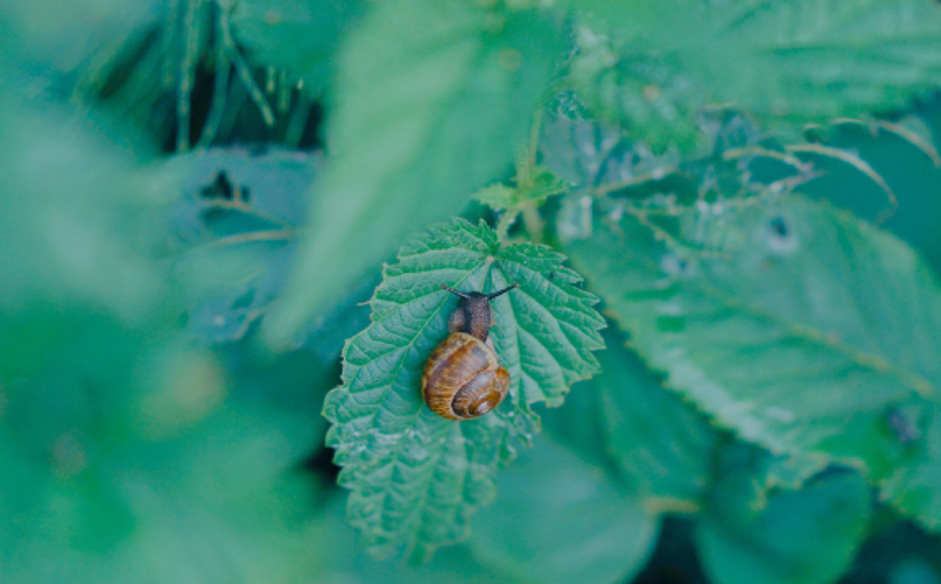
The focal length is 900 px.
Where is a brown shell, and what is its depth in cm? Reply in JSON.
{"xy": [463, 379], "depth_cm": 20.3}
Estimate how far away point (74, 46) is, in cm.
28.5
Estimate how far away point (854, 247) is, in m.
0.282
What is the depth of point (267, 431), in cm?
28.1
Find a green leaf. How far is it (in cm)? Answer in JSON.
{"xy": [390, 407], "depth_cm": 21.3}
